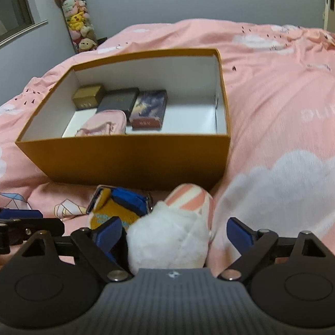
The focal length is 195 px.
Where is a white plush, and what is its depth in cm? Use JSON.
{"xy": [170, 242], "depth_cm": 16.2}
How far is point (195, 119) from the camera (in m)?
0.34
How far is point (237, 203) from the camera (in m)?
0.18
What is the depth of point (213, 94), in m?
0.36
